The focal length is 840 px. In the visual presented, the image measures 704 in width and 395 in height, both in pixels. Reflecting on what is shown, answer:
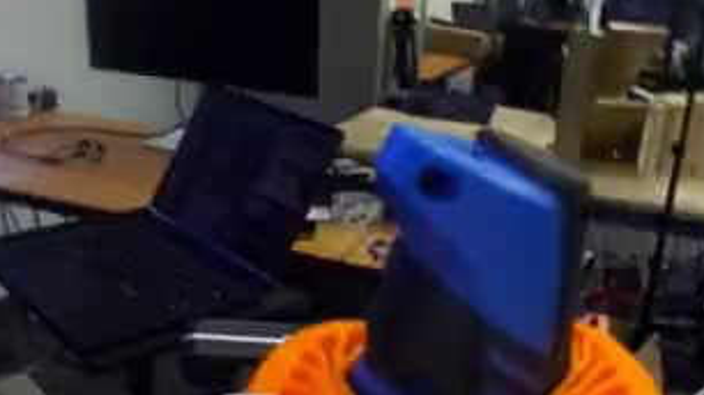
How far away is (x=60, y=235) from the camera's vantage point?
109.1 centimetres

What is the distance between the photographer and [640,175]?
2119 millimetres

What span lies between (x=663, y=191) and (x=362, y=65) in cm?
135.6

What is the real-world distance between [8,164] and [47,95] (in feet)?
1.631

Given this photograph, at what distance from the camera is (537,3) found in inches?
147.79

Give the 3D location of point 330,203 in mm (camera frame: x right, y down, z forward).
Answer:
(-38, 12, 1595)

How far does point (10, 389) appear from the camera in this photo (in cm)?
230.0

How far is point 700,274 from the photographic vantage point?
2.638 m

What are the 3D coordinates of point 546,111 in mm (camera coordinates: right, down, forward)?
(826, -366, 3540)

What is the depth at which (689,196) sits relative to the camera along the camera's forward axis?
201.9 cm

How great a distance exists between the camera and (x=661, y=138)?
2.124m

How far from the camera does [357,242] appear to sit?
1417 mm

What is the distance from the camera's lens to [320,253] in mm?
1356

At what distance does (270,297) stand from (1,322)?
1.936 metres

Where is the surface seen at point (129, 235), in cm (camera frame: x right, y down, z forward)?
(-27.7, 5.0, 109.8)

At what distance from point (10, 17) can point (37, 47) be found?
11.7 cm

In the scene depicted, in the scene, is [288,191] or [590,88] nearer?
[288,191]

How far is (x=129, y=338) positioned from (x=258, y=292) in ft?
0.535

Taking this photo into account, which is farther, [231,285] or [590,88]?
[590,88]

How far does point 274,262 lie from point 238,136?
20.2cm
